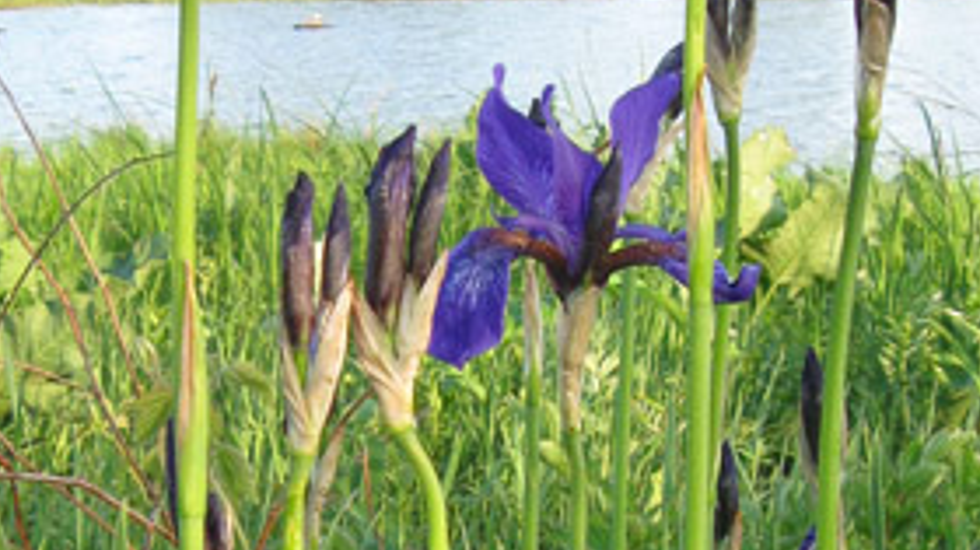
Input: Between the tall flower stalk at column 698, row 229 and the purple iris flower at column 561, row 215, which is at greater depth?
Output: purple iris flower
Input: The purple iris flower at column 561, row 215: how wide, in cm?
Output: 7.7
